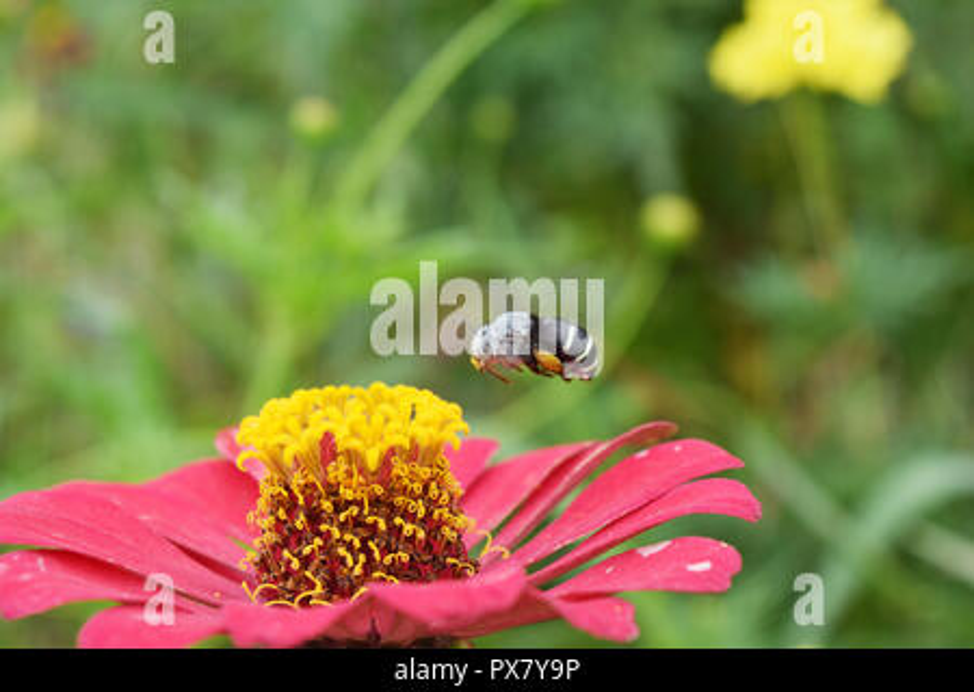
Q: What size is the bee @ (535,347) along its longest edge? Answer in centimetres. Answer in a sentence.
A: Lengthwise, the bee @ (535,347) comes in at around 1.2 centimeters.
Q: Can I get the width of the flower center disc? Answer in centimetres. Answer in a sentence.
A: Side to side, the width of the flower center disc is about 2.2 centimeters.
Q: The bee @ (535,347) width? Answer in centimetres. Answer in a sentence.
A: The width of the bee @ (535,347) is 0.5 centimeters.
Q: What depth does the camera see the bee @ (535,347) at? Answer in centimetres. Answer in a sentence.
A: The estimated depth of the bee @ (535,347) from the camera is 17.5 centimeters.
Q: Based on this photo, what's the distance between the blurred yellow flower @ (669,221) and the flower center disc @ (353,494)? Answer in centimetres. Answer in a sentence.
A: The estimated distance from the flower center disc @ (353,494) to the blurred yellow flower @ (669,221) is 12.5 centimeters.
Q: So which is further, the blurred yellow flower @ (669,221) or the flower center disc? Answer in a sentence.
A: Measured from the camera, the farther of the blurred yellow flower @ (669,221) and the flower center disc is the blurred yellow flower.
